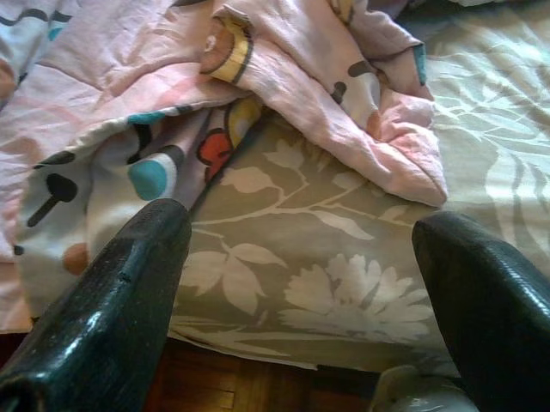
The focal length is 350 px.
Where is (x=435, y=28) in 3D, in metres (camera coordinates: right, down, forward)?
(0.159, -0.176, 0.340)

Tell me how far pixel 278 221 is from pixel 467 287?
19.1 cm

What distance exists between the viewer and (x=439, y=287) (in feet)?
0.282

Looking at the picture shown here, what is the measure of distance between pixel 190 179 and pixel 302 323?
5.44 inches

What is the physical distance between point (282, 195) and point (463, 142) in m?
0.150

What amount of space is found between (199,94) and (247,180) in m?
0.072

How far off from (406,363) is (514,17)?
352mm

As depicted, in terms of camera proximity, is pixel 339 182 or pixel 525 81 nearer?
pixel 339 182

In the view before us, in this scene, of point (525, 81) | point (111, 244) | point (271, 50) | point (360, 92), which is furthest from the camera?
point (525, 81)

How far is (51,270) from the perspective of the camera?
8.45 inches

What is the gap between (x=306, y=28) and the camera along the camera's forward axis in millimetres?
256

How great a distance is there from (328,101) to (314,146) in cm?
3.7

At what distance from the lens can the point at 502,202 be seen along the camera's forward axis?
9.59 inches

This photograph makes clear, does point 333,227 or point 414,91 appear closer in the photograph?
point 333,227

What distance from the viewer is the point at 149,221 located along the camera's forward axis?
83 mm

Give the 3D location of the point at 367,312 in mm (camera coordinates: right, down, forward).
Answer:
(67, 78, 250)

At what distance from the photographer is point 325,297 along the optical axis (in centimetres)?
25.4

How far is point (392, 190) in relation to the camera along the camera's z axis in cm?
24.7

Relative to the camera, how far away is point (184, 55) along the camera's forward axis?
267 mm

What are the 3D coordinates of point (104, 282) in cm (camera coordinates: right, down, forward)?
(-3.0, 1.4, 6.1)

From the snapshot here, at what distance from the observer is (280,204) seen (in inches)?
10.34

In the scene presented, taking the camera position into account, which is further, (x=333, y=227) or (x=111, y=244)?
(x=333, y=227)

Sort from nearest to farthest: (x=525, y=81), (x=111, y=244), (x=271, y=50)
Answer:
(x=111, y=244), (x=271, y=50), (x=525, y=81)
